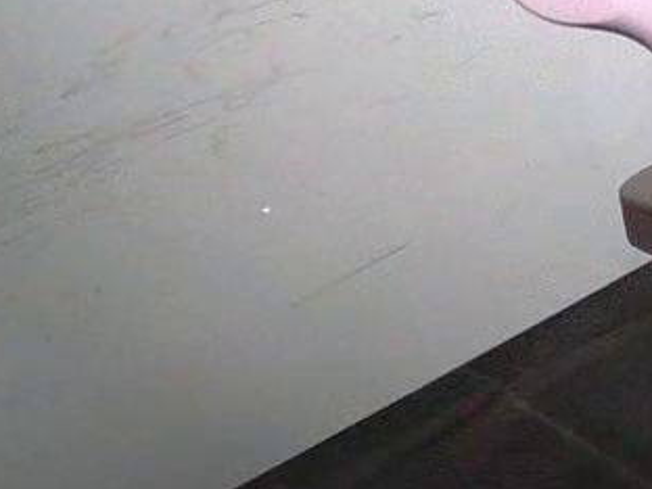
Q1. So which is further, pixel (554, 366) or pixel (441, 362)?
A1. pixel (441, 362)

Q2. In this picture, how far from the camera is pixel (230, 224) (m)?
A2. 0.694

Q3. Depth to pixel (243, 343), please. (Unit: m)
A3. 0.721

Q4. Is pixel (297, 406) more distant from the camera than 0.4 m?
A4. yes

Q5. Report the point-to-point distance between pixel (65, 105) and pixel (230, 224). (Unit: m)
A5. 0.162

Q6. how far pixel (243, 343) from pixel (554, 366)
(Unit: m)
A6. 0.290

